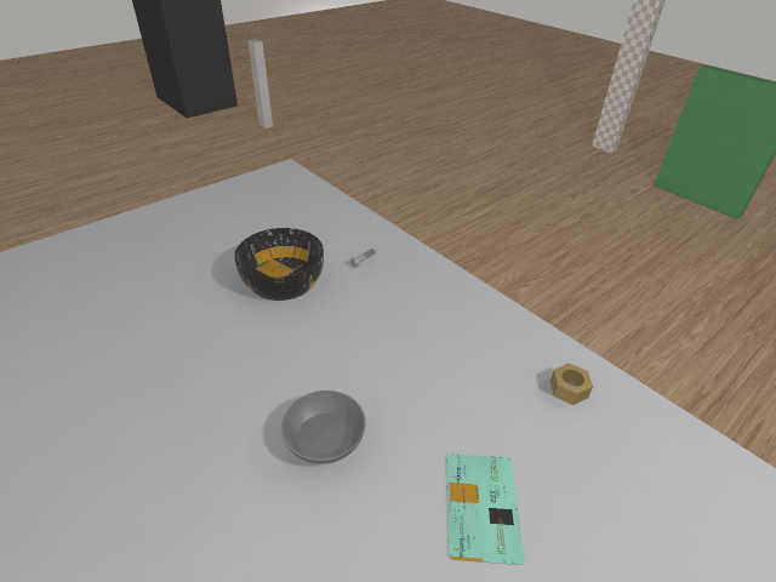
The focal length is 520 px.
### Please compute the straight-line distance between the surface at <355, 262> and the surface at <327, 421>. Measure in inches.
8.9

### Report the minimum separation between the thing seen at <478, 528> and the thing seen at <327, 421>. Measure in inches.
2.8

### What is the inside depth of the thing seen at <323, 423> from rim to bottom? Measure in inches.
0.7

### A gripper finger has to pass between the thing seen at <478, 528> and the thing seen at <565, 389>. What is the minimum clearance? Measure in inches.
3.4

